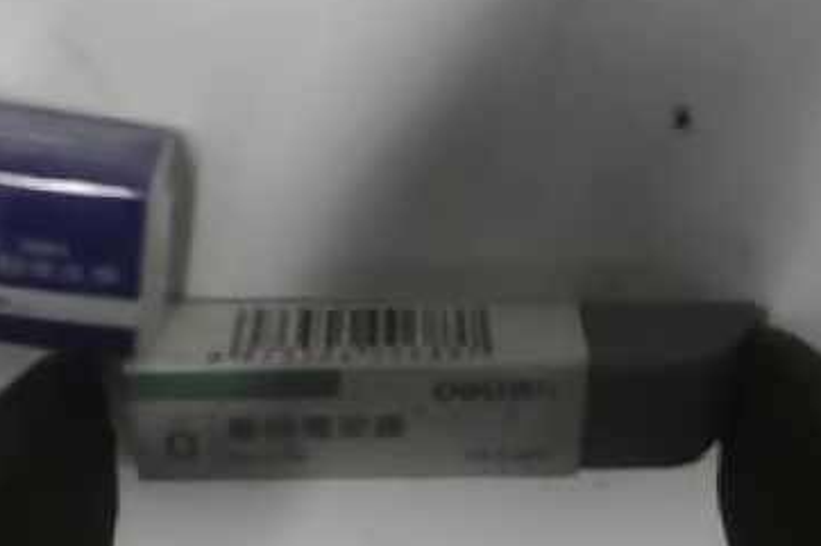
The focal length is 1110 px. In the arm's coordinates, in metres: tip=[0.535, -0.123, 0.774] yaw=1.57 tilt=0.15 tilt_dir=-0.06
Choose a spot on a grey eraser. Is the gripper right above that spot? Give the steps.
Grey eraser: pixel (429, 386)
Where the gripper would land: (422, 429)
Offset right in the picture ~ 0.001 m
Offset up in the picture ~ 0.010 m
Picture right, in the arm's axes = (cos(yaw), sin(yaw)) = (cos(1.57), sin(1.57)) = (0.001, 1.000)
Picture up, in the arm's axes = (-sin(yaw), cos(yaw)) = (-1.000, 0.001)
Move = offset right * picture right + offset up * picture up = 0.001 * (0.001, 1.000) + 0.010 * (-1.000, 0.001) = (-0.010, 0.001) m
Goal = tip + move = (0.535, -0.123) + (-0.010, 0.001) = (0.525, -0.122) m
Distance to move = sqrt((-0.010)**2 + 0.001**2) = 0.010 m
Lined up (within 0.02 m)? 0.010 < 0.02, so yes
